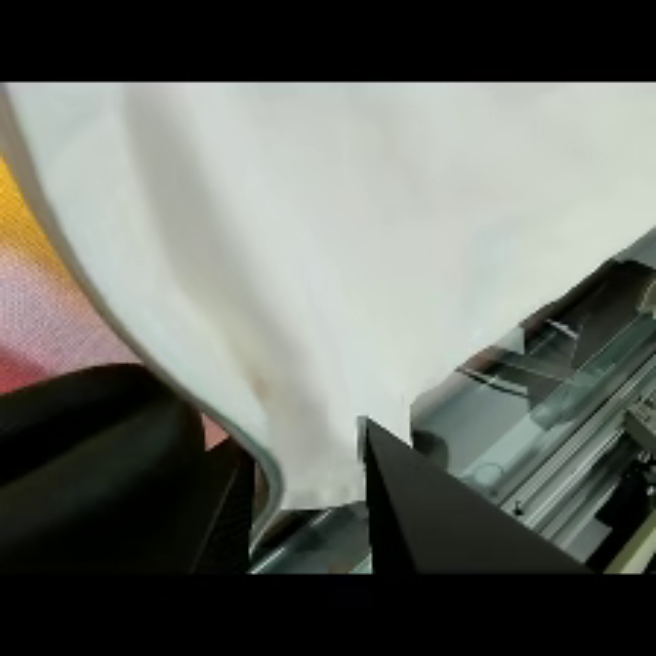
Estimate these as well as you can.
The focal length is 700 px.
distance camera to the spot at (634, 411) (mm): 524
true distance the spot at (590, 335) to the spot at (634, 411) (mm): 117
proximity winner the spot at (590, 414) vs the spot at (540, 423): spot at (540, 423)
distance camera to the spot at (631, 347) (mm): 502
distance from camera to the spot at (590, 335) (mm): 445
